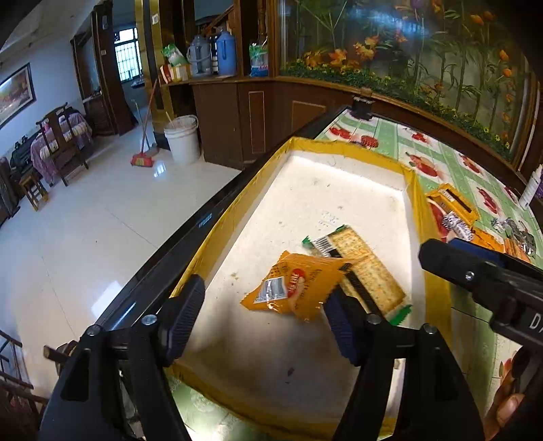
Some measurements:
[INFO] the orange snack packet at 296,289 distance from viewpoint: 0.4 ft.
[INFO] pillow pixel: Not visible.
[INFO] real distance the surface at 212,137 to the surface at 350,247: 5.2 ft.
